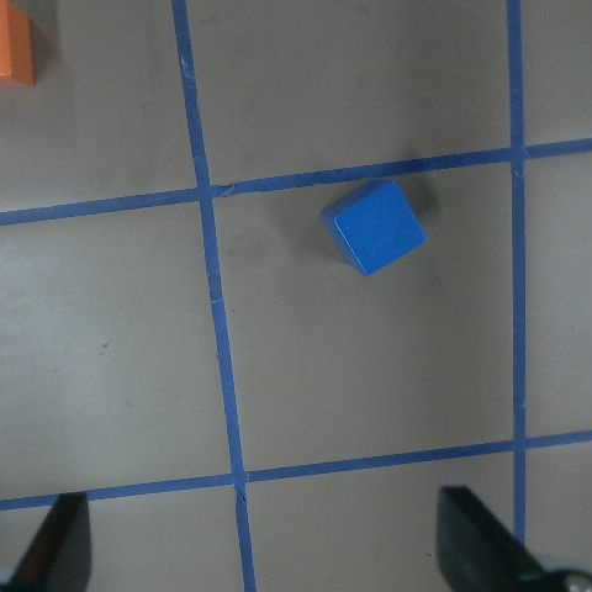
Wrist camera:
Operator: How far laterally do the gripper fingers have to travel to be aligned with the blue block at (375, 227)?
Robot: 9.5 cm to the right
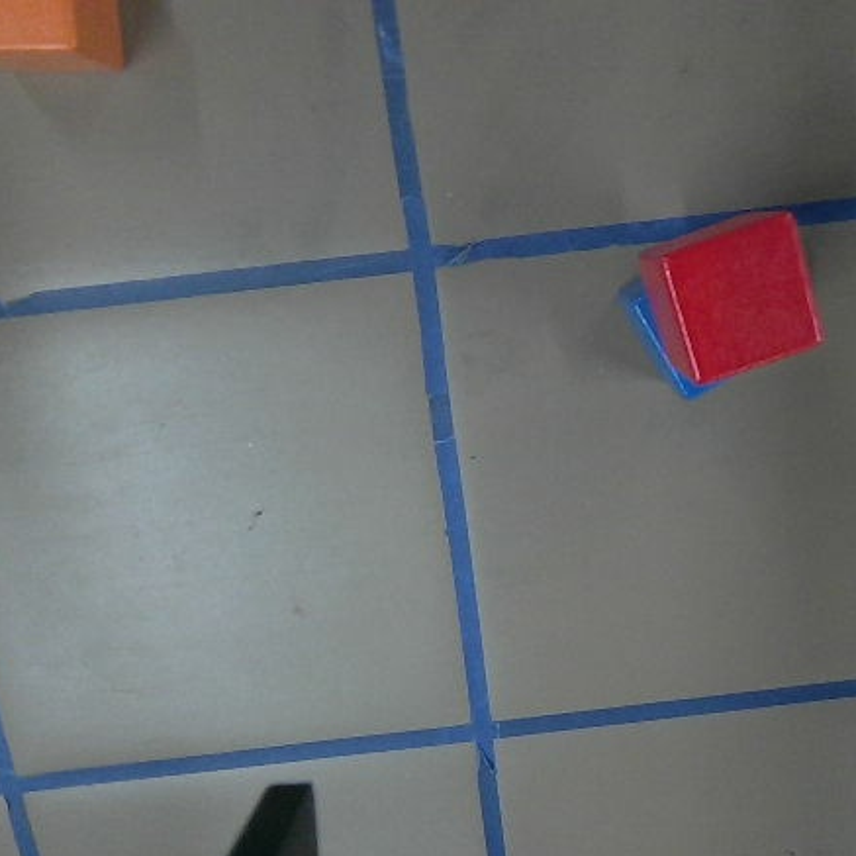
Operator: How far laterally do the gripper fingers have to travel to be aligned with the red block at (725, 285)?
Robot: 6.1 cm to the right
